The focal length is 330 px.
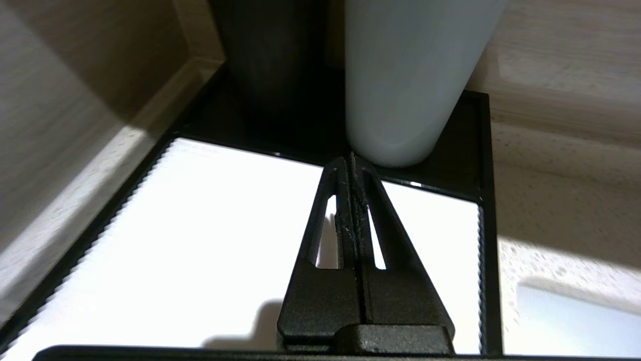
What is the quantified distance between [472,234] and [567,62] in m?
0.158

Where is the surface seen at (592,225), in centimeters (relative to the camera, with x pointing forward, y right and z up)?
(25.4, 21.4, -3.1)

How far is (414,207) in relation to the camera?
0.606ft

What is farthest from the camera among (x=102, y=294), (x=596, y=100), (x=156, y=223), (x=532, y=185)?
(x=532, y=185)

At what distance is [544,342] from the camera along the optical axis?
230 mm

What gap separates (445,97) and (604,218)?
0.632 feet

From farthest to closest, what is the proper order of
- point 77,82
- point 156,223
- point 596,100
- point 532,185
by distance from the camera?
1. point 532,185
2. point 596,100
3. point 77,82
4. point 156,223

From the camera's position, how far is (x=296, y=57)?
0.193 m

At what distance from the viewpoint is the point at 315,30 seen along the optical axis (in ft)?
0.615

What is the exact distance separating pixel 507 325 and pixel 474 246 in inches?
3.33

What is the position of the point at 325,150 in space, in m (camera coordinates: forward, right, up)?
(0.213, 0.003, 0.023)

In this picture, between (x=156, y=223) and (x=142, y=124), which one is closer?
(x=156, y=223)

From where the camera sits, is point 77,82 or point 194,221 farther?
point 77,82

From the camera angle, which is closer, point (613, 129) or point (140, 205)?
point (140, 205)

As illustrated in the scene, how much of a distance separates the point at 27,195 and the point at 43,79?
7.0 cm

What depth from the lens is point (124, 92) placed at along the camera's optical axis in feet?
0.826

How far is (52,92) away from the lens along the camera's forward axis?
0.199 metres

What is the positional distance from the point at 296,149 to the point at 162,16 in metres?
0.181

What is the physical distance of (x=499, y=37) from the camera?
9.24 inches

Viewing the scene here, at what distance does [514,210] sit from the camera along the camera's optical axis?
0.865 feet

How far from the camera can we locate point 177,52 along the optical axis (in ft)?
0.983

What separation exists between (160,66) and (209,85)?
6.9cm

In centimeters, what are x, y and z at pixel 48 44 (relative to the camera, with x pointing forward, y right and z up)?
(19.1, -16.1, 8.4)
